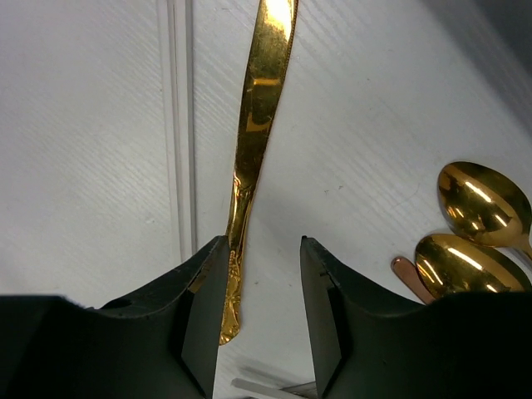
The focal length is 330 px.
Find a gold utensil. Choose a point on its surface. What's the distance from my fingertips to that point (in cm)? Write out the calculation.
Where the fingertips would meet: pixel (263, 244), depth ≈ 14.9 cm
Gold utensil: pixel (453, 265), depth ≈ 18.2 cm
Ahead = object depth − fingertip depth = 18.2 − 14.9 = 3.3 cm
Right of the fingertips ≈ 10.7 cm
Down from the fingertips ≈ 1.7 cm
Straight-line distance = √(ahead² + right² + down²) = √(3.3² + 10.7² + 1.7²) = 11.3 cm
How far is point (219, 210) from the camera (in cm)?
18.2
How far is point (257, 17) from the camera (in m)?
0.154
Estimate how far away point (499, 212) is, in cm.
17.0
